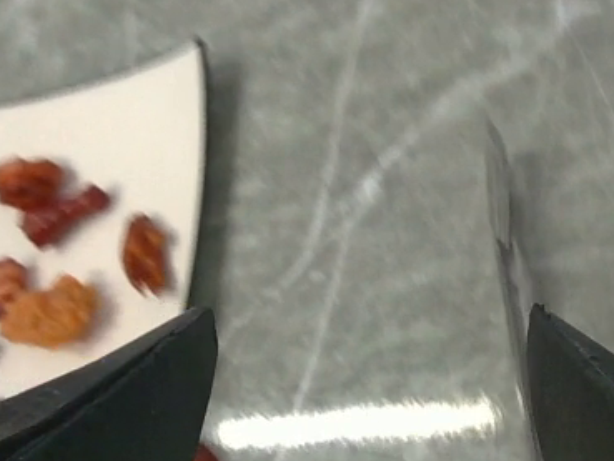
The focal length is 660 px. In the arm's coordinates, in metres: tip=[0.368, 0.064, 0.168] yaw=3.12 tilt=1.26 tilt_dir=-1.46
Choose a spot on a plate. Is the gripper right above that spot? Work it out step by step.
Plate: pixel (145, 123)
Where the gripper would land: (526, 404)
Gap right in the image ≈ -0.222 m
Gap up in the image ≈ 0.179 m
Image right, in the arm's axes = (cos(yaw), sin(yaw)) = (cos(3.12), sin(3.12)) = (-1.000, 0.022)
Image up, in the arm's axes = (-sin(yaw), cos(yaw)) = (-0.022, -1.000)
Move = gap right × image right + gap up × image up = -0.222 × (-1.000, 0.022) + 0.179 × (-0.022, -1.000) = (0.218, -0.184) m
Goal = tip + move = (0.368, 0.064) + (0.218, -0.184) = (0.586, -0.120) m
Length of the move = √(0.218² + (-0.184)²) = 0.285 m
Lined up (within 0.02 m)? 0.285 ≥ 0.02, so no
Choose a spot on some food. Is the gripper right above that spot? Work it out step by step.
Food: pixel (49, 308)
Where the gripper would land: (526, 404)
Gap right in the image ≈ -0.251 m
Gap up in the image ≈ 0.058 m
Image right, in the arm's axes = (cos(yaw), sin(yaw)) = (cos(3.12), sin(3.12)) = (-1.000, 0.022)
Image up, in the arm's axes = (-sin(yaw), cos(yaw)) = (-0.022, -1.000)
Move = gap right × image right + gap up × image up = -0.251 × (-1.000, 0.022) + 0.058 × (-0.022, -1.000) = (0.250, -0.064) m
Goal = tip + move = (0.368, 0.064) + (0.250, -0.064) = (0.618, 0.000) m
Length of the move = √(0.250² + (-0.064)²) = 0.258 m
Lined up (within 0.02 m)? 0.258 ≥ 0.02, so no
